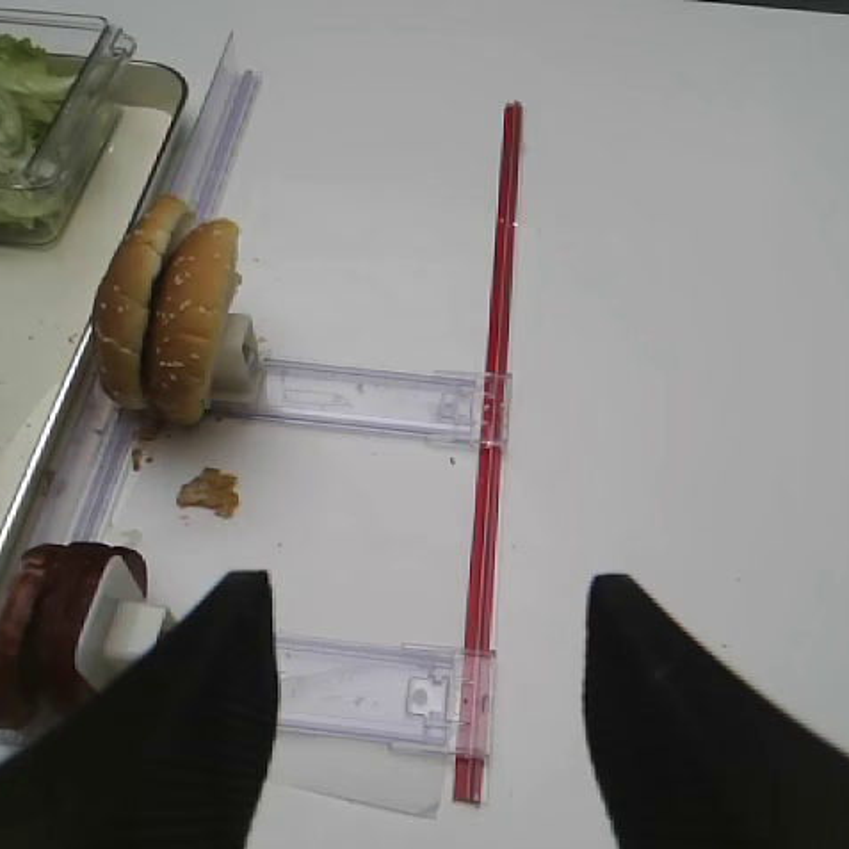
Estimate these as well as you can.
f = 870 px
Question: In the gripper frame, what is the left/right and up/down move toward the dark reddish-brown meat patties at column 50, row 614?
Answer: left 12.0 cm / down 9.8 cm

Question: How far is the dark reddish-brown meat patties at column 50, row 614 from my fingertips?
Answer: 20.2 cm

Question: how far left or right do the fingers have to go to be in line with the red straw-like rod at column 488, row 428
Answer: right 2.7 cm

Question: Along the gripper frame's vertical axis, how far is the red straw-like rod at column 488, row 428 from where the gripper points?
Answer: down 8.7 cm

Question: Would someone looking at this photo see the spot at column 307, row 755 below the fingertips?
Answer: yes

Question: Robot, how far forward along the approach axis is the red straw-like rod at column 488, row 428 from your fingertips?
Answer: 25.4 cm

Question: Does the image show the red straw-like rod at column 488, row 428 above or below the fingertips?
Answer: above

